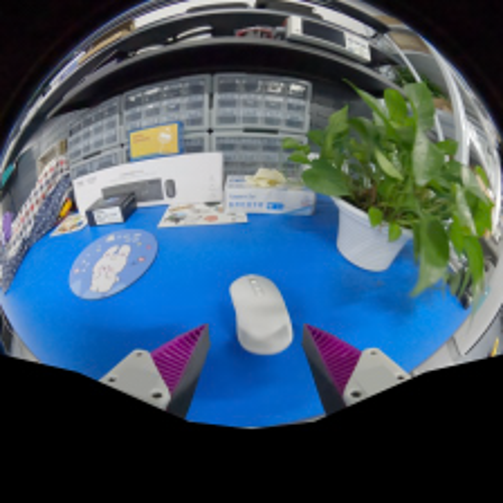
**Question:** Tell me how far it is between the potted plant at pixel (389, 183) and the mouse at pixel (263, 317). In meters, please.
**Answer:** 0.242 m

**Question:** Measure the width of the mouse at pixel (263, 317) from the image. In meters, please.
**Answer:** 0.057 m

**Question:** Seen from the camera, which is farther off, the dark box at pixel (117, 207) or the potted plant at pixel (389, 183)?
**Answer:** the dark box

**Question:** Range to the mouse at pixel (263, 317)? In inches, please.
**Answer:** 8.3 in

